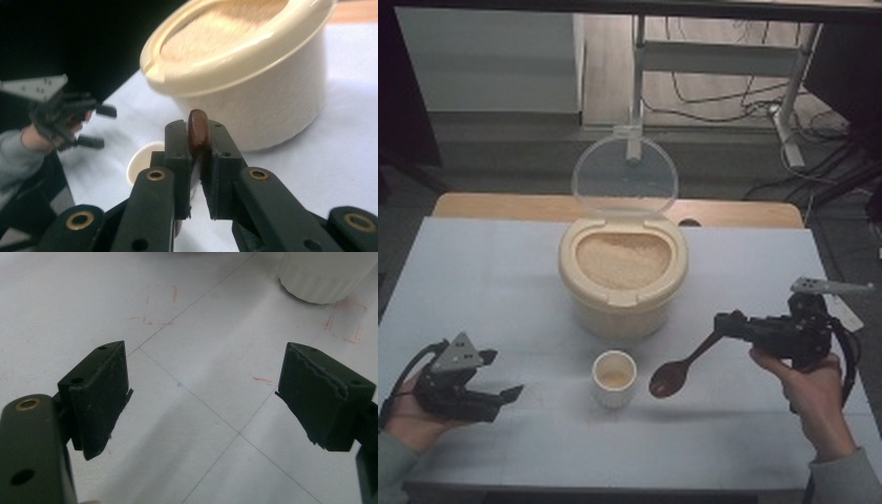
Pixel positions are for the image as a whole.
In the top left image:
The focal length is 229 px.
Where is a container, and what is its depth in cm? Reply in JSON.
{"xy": [244, 67], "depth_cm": 17.3}
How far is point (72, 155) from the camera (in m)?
0.51
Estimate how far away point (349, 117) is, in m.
0.25
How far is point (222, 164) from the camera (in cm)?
7.7
